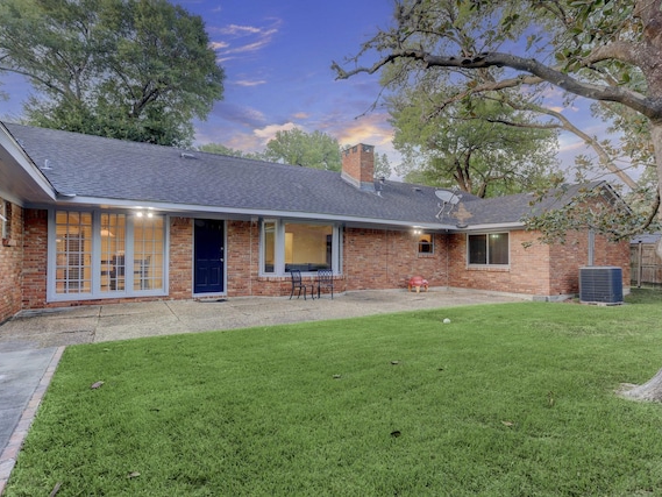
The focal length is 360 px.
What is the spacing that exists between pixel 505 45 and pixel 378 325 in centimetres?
555

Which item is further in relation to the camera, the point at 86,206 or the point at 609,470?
the point at 86,206

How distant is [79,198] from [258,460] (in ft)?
24.4

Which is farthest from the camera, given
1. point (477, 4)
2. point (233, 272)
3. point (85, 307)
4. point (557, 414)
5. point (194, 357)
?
point (233, 272)

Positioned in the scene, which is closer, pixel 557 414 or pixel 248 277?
pixel 557 414

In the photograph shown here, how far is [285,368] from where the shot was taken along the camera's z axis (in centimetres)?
413

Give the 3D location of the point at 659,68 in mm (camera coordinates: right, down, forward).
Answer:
(2866, -1574, 2995)

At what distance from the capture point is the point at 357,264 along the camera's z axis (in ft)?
39.7

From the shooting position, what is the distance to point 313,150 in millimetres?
36355

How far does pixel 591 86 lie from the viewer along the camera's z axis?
304 cm

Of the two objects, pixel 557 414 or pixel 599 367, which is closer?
pixel 557 414

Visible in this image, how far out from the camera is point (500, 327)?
20.7 ft

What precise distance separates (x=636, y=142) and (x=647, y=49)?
1.80m

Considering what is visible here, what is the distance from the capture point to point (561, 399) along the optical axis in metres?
3.15

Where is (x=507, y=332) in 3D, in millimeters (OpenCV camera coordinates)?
(3009, 1422, 5933)

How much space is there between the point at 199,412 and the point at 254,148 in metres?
31.4

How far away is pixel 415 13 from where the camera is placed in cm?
395

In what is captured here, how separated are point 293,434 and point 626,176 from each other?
1447 cm

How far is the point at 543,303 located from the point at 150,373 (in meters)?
9.71

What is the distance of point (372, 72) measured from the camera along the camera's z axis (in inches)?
135

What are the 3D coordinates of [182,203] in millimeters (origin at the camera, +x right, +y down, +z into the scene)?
(-3543, -1085, 8681)

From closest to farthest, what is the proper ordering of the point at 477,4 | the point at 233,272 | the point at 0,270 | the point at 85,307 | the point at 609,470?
the point at 609,470 → the point at 477,4 → the point at 0,270 → the point at 85,307 → the point at 233,272

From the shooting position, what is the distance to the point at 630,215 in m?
4.64
